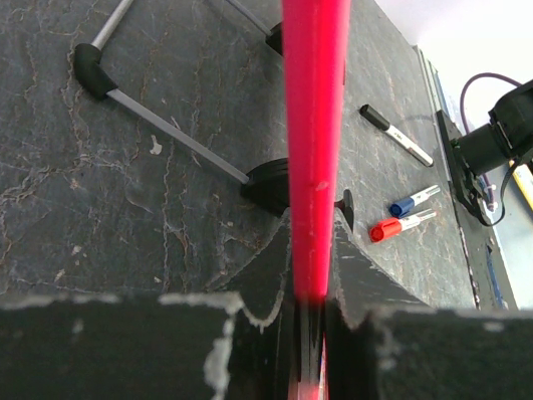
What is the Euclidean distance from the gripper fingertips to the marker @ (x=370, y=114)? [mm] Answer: 305
